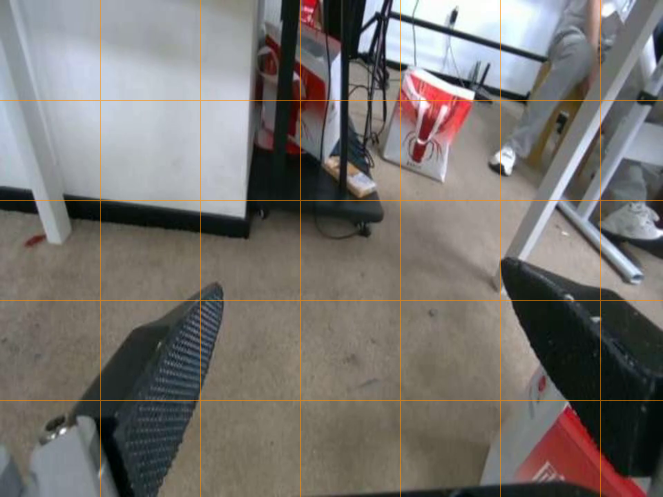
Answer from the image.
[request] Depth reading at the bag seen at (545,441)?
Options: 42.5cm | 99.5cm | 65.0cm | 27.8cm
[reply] 42.5cm
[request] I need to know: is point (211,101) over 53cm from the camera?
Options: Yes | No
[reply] Yes
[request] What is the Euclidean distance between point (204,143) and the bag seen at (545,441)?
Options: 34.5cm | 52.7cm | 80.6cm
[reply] 80.6cm
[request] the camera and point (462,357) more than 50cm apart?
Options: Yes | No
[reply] Yes
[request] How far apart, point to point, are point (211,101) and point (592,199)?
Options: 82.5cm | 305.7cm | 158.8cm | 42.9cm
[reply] 158.8cm
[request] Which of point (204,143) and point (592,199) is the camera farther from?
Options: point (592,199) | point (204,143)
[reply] point (592,199)
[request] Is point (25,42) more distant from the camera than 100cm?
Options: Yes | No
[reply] No
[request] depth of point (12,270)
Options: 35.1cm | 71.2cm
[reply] 71.2cm
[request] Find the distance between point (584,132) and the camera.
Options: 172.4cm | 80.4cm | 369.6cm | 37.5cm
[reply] 80.4cm
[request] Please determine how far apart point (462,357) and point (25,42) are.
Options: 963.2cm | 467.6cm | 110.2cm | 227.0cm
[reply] 110.2cm
